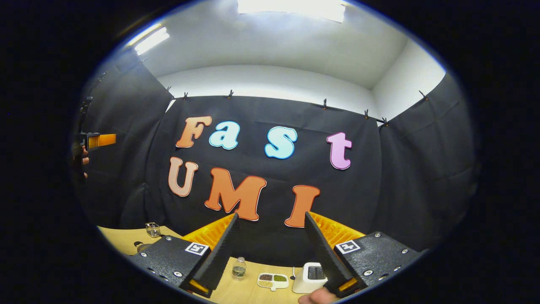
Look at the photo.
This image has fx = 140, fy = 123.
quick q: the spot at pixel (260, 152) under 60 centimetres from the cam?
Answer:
no
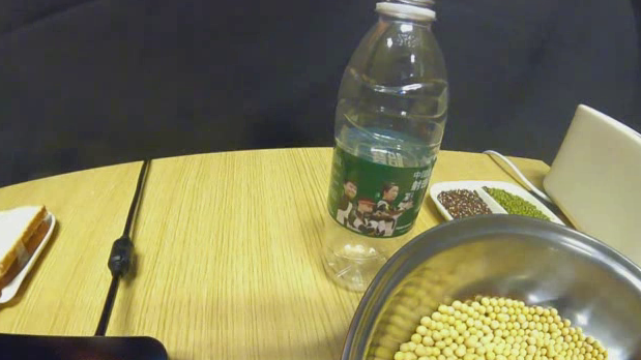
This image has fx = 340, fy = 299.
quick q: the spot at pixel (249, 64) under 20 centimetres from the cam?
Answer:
no
